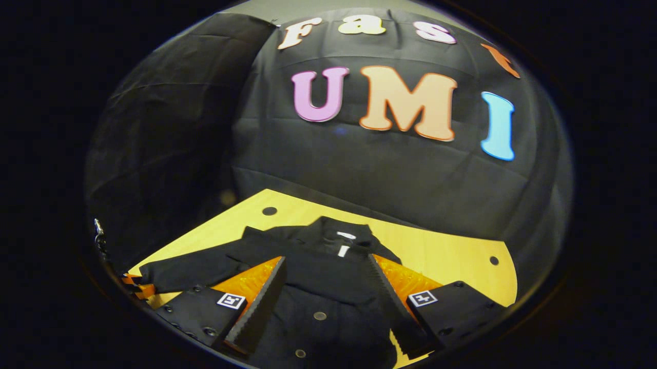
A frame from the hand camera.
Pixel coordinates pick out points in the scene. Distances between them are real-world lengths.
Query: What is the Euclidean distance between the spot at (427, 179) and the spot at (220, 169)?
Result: ~107.9 cm
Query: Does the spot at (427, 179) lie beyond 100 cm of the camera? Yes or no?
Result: no
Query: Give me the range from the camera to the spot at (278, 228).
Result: ~44.8 cm
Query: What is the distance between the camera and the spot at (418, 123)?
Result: ~47.4 cm
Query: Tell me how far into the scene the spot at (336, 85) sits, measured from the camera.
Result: ~52.5 cm
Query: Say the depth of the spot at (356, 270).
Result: ~31.7 cm
